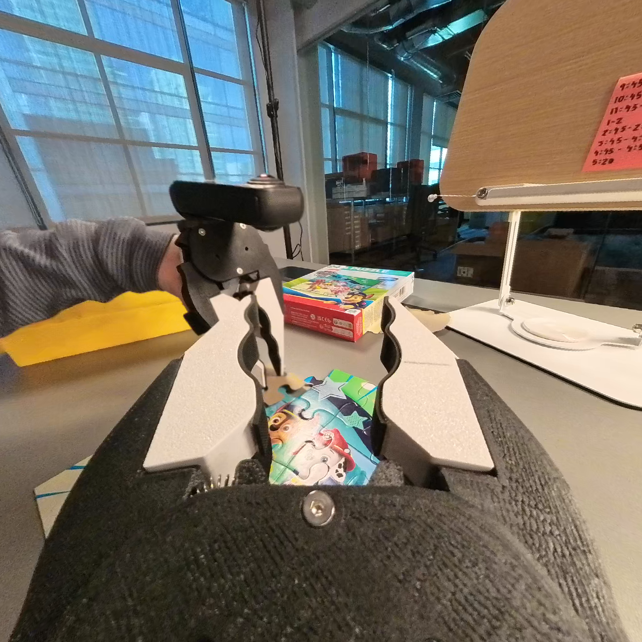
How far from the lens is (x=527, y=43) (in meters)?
0.298

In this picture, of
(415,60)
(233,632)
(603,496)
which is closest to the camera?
(233,632)

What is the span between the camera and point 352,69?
402.0cm

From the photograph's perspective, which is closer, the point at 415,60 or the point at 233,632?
the point at 233,632

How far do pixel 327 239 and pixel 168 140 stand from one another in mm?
2102

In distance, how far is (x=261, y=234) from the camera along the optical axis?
3552 mm

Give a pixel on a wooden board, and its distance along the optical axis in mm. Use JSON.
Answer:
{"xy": [538, 104], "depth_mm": 289}

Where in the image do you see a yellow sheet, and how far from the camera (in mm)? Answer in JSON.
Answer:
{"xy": [93, 323], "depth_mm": 354}

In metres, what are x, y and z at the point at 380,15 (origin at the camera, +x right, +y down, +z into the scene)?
(0.646, -3.319, 2.930)

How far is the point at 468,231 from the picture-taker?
418.9cm

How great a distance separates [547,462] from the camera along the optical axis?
0.061m

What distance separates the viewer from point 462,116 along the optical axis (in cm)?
35.4

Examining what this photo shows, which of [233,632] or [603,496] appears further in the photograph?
[603,496]

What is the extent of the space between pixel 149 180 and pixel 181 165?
1.190 ft

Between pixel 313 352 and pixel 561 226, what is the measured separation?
412.4 cm

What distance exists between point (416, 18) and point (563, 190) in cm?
456.9

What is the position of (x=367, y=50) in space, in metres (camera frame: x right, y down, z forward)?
(0.651, -3.780, 3.762)

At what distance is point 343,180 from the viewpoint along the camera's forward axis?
381.8 cm

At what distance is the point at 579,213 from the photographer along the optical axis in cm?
304.3

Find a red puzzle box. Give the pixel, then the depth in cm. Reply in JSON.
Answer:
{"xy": [347, 295], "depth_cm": 39.9}
